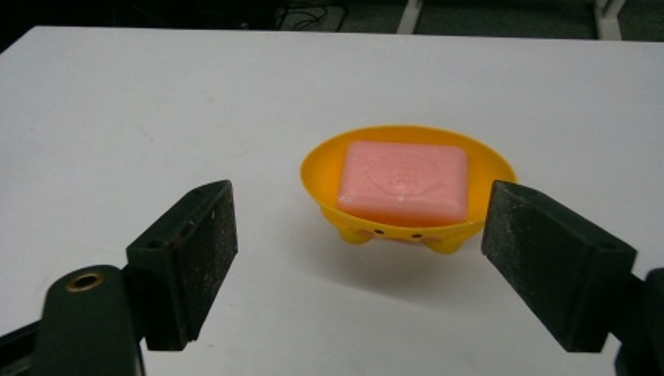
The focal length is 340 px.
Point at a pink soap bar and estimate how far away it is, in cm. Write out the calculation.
Pixel: (404, 179)
Edge pixels: (342, 181), (467, 188)
Span in pixels = √((467 - 342)² + (188 - 181)²) = 125 px
Physical span ≈ 7.3 cm
Distance = focal length · physical span / span in pixels = 340 · 7.3 / 125 = 19.9 cm
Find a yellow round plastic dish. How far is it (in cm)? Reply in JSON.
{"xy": [489, 168], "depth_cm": 21.0}
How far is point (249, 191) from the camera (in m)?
0.28
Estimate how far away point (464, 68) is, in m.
0.33
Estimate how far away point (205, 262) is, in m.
0.08
